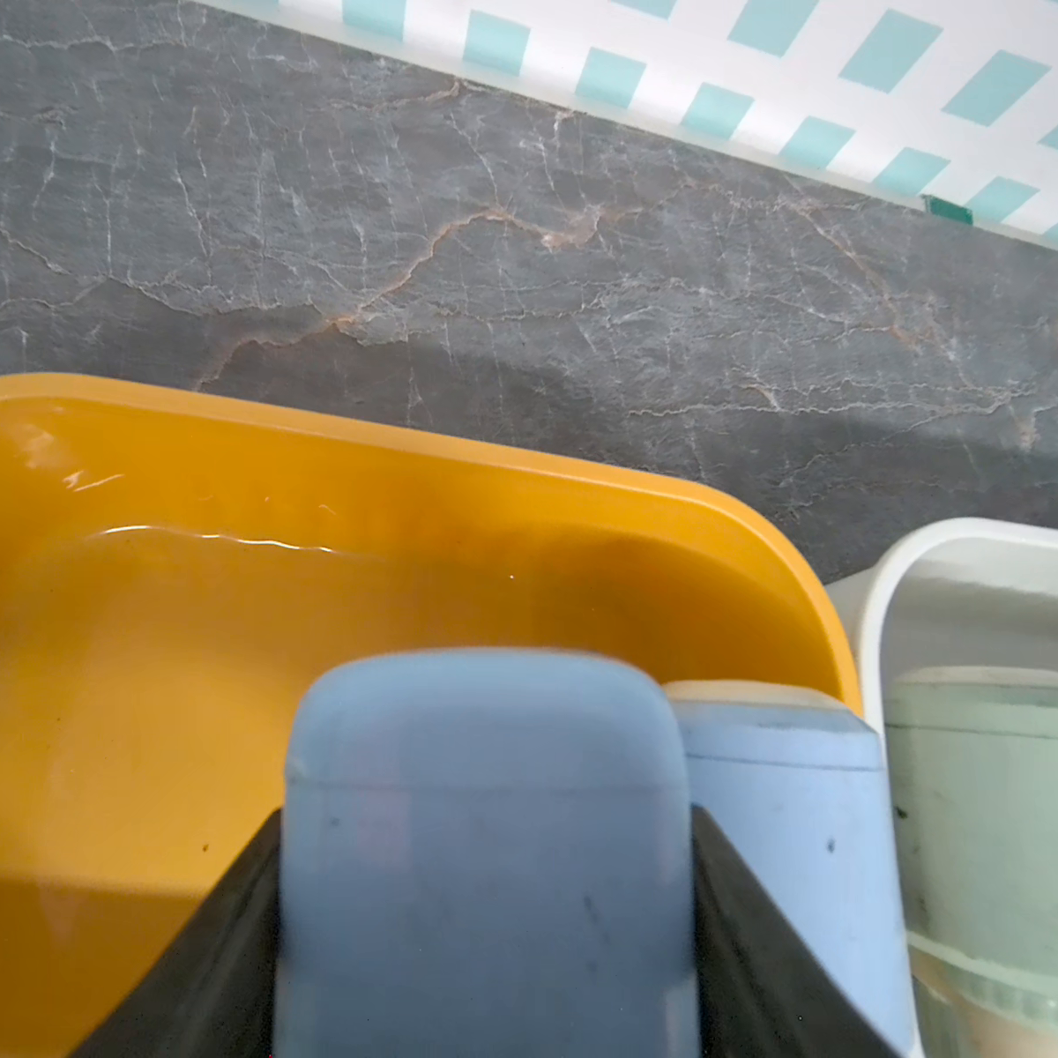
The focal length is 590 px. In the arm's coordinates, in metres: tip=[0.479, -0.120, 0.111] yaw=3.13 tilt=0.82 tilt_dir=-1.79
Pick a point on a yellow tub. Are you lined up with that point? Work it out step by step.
Yellow tub: pixel (38, 607)
Where the gripper would land if it went straight down: (411, 791)
Error right in the image ≈ -0.113 m
Error up in the image ≈ 0.049 m
Image right, in the arm's axes = (cos(yaw), sin(yaw)) = (cos(3.13), sin(3.13)) = (-1.000, 0.012)
Image up, in the arm's axes = (-sin(yaw), cos(yaw)) = (-0.012, -1.000)
Move = error right × image right + error up × image up = -0.113 × (-1.000, 0.012) + 0.049 × (-0.012, -1.000) = (0.112, -0.050) m
Goal = tip + move = (0.479, -0.120) + (0.112, -0.050) = (0.591, -0.170) m
Length of the move = √(0.112² + (-0.050)²) = 0.123 m
Lined up (within 0.02 m)? 0.123 ≥ 0.02, so no
